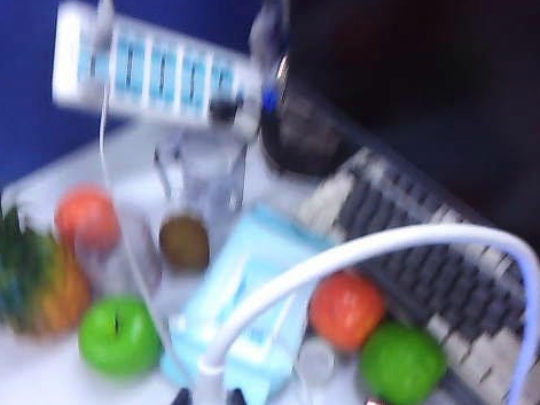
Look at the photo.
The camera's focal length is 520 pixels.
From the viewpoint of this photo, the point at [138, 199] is 26.5 in away.
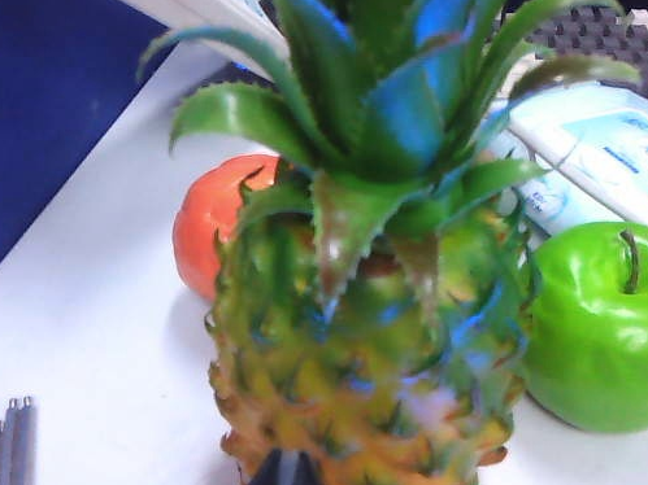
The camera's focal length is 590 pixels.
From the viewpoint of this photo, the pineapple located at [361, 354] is 5.7 in away.
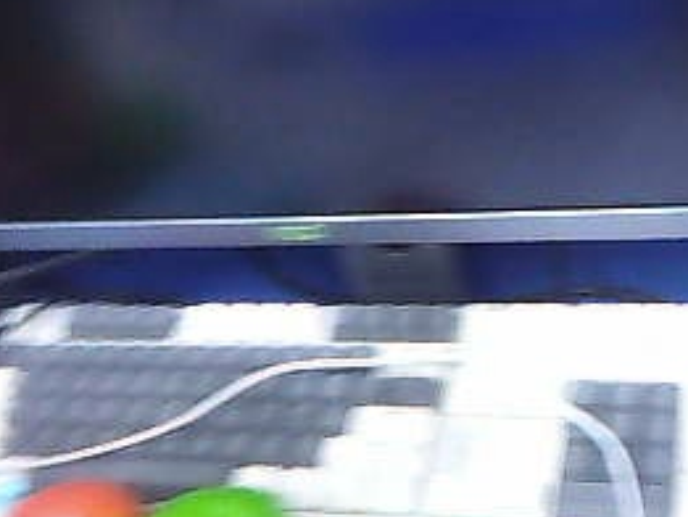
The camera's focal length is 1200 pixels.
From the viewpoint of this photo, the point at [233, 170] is 21.1 in away.
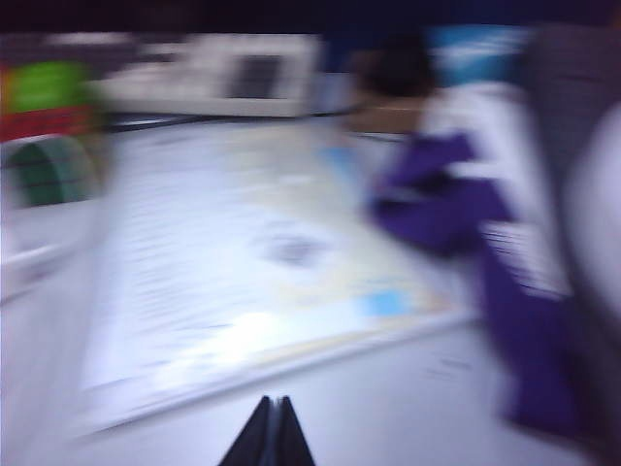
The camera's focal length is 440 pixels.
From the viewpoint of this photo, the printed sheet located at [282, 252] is 11.6 in away.
